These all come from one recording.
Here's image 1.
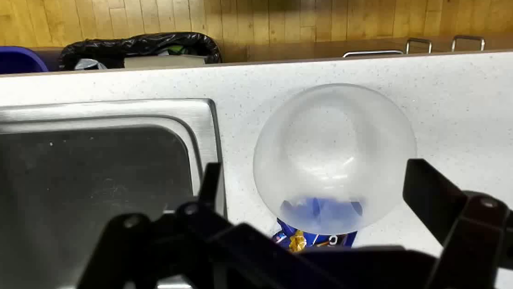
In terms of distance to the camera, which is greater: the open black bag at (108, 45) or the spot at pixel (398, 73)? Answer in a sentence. Of the open black bag at (108, 45) and the spot at pixel (398, 73), the one with the larger depth is the open black bag at (108, 45).
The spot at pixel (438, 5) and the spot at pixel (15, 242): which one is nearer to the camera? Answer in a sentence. Between the spot at pixel (438, 5) and the spot at pixel (15, 242), the one that comes first in depth is the spot at pixel (15, 242).
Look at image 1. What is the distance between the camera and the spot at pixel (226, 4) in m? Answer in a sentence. The spot at pixel (226, 4) has a depth from the camera of 1.212 m.
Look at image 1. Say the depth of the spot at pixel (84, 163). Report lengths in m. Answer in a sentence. The z-distance from the camera to the spot at pixel (84, 163) is 0.537 m.
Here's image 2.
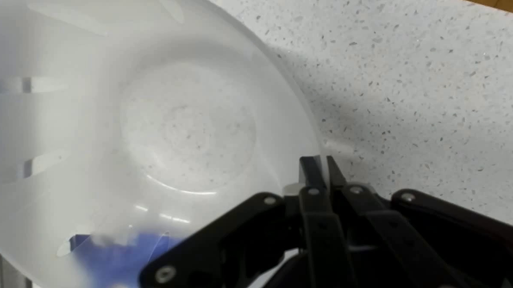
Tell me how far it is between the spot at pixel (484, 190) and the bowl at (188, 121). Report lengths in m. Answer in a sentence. The estimated distance from the bowl at (188, 121) to the spot at pixel (484, 190) is 0.230 m.
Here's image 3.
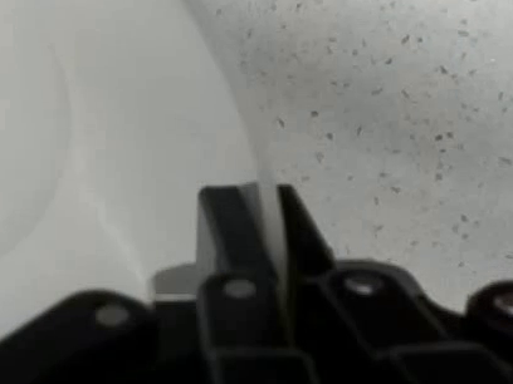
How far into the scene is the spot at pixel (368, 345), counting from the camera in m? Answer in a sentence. Seen from the camera, the spot at pixel (368, 345) lies at a depth of 0.117 m.
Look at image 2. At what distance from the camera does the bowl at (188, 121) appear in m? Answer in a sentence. The camera sees the bowl at (188, 121) at a depth of 0.235 m.
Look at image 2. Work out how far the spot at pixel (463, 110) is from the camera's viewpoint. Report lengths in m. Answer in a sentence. The estimated depth of the spot at pixel (463, 110) from the camera is 0.223 m.
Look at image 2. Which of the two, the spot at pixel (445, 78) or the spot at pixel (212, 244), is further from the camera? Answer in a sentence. Comparing the spot at pixel (212, 244) and the spot at pixel (445, 78), the more distant object is the spot at pixel (445, 78).
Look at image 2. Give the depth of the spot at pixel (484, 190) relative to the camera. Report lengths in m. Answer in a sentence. The camera is separated from the spot at pixel (484, 190) by 0.239 m.
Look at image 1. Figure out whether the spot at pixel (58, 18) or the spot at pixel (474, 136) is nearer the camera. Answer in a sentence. Weighing the spot at pixel (474, 136) against the spot at pixel (58, 18) for camera distance, the nearer is the spot at pixel (474, 136).
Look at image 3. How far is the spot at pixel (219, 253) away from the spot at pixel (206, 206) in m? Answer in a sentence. The vector from the spot at pixel (219, 253) to the spot at pixel (206, 206) has a length of 0.018 m.
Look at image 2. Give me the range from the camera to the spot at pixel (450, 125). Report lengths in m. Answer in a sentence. The range from the camera to the spot at pixel (450, 125) is 0.226 m.
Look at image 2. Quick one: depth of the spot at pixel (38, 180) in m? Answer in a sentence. The distance from the camera to the spot at pixel (38, 180) is 0.200 m.
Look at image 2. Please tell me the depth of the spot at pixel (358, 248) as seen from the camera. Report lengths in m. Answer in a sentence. The camera sees the spot at pixel (358, 248) at a depth of 0.098 m.
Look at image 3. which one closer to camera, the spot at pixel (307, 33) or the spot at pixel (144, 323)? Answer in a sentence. Checking the spot at pixel (307, 33) against the spot at pixel (144, 323), the one with less depth is the spot at pixel (144, 323).
